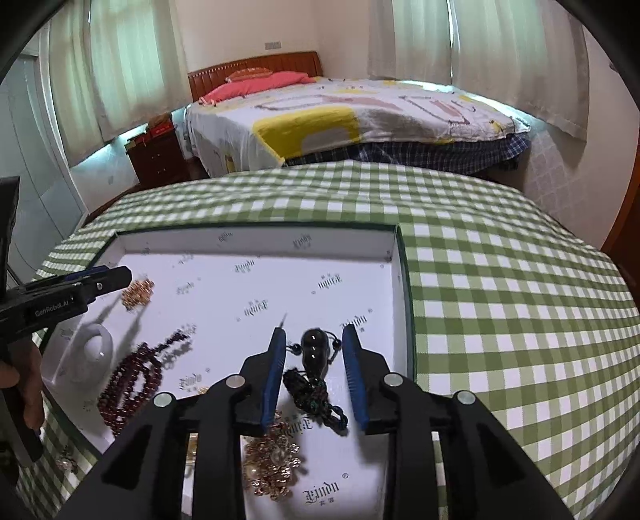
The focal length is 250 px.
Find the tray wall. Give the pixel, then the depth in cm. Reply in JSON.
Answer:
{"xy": [402, 303], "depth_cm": 14.3}

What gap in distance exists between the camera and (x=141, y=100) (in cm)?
134.7

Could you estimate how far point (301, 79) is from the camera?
1597 mm

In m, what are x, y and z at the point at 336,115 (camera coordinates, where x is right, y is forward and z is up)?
(0.048, 0.411, 0.316)

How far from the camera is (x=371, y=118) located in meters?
0.442

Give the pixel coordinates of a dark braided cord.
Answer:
(315,393)

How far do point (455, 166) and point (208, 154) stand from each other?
0.981 meters

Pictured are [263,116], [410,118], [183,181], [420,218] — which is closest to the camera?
[420,218]

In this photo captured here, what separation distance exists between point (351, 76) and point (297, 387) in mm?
2556

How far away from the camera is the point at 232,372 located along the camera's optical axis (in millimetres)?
145

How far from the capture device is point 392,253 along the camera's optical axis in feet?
0.626

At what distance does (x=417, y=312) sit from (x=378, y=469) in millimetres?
109

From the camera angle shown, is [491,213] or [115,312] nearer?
[115,312]

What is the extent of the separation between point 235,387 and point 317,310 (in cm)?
10.3

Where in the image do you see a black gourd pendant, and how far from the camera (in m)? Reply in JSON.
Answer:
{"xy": [314, 350], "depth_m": 0.138}

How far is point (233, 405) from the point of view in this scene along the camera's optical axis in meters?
0.068

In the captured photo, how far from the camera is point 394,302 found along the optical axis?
0.165m

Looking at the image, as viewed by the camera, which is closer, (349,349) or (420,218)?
(349,349)

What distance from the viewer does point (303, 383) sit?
0.412 ft

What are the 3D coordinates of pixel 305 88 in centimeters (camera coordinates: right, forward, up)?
(-3.8, 105.2, 101.3)
